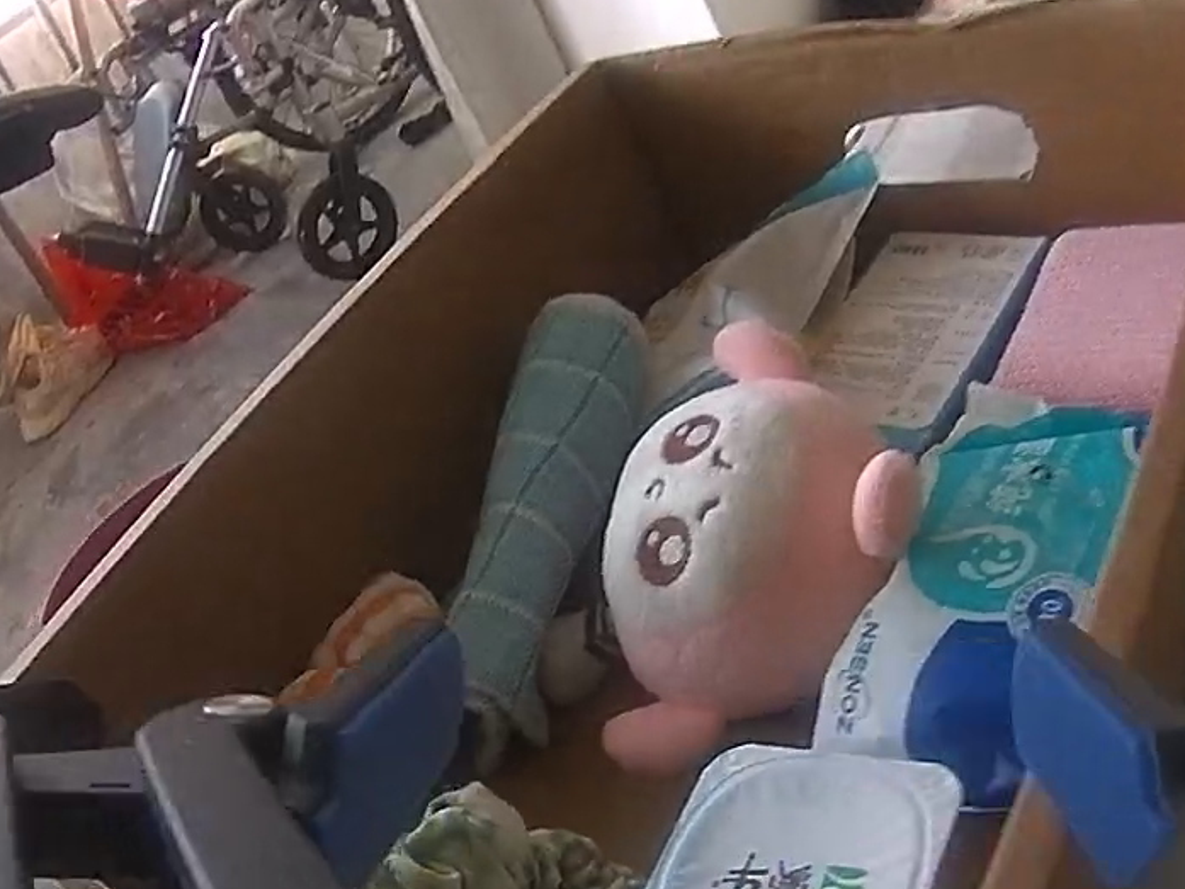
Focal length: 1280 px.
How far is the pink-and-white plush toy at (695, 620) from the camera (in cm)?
38.0
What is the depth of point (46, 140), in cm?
188.6
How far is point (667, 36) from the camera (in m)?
1.745
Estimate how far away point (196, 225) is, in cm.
221.7
